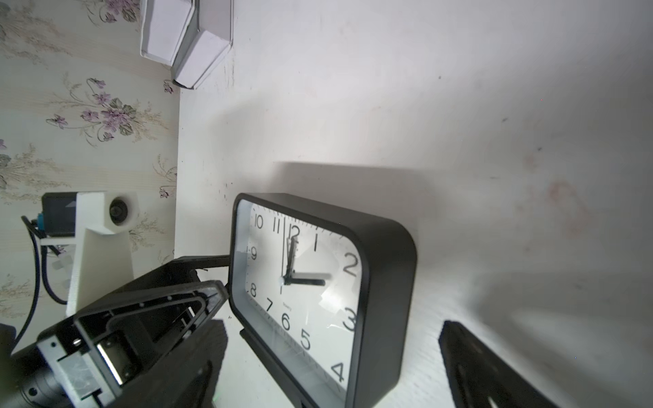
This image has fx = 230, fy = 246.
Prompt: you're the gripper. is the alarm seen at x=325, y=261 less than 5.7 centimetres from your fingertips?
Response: Yes.

